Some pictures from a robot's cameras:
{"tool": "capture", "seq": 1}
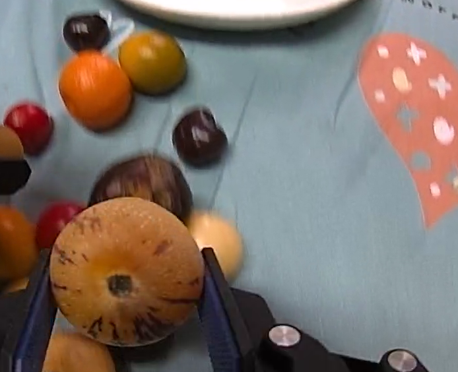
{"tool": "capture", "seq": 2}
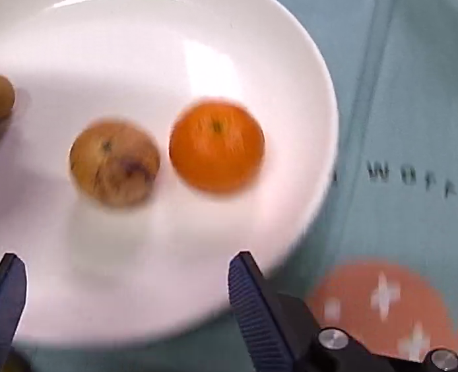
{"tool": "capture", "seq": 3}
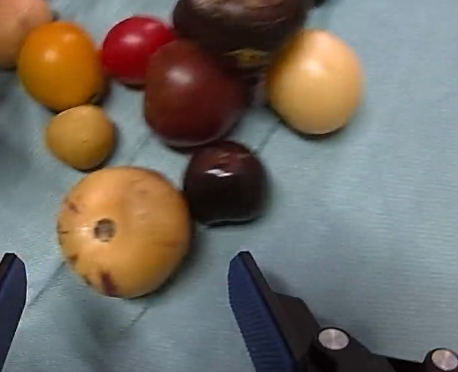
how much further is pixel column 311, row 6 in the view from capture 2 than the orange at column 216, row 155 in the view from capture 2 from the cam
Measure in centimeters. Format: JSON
{"estimate_cm": 9.4}
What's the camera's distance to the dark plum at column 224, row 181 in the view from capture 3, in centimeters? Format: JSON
{"estimate_cm": 13.3}
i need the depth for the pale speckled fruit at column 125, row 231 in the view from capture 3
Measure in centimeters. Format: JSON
{"estimate_cm": 12.3}
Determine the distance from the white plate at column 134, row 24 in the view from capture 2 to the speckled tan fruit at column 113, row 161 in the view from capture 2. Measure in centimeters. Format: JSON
{"estimate_cm": 12.8}
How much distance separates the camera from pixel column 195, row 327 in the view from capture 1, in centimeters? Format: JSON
{"estimate_cm": 19.8}
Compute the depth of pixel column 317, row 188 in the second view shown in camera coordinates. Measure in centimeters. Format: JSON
{"estimate_cm": 17.3}
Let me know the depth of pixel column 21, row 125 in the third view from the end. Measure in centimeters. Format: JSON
{"estimate_cm": 21.5}
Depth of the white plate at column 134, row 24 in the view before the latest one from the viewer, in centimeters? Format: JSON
{"estimate_cm": 25.0}
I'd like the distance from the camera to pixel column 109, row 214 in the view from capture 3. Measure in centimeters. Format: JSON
{"estimate_cm": 12.5}
